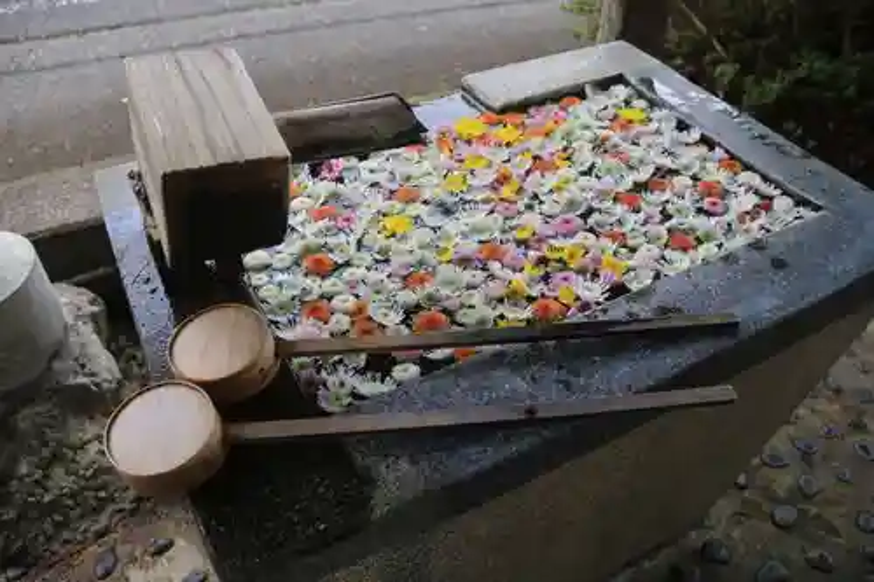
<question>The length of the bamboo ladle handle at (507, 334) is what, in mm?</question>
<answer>Probably 388 mm.</answer>
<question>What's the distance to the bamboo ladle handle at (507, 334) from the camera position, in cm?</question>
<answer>Its depth is about 110.4 cm.</answer>
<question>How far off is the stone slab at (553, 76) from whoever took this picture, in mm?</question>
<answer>It's roughly 1548 mm from the lens.</answer>
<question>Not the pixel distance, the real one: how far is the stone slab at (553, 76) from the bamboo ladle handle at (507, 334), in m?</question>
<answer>Straight line: 0.537 m.</answer>
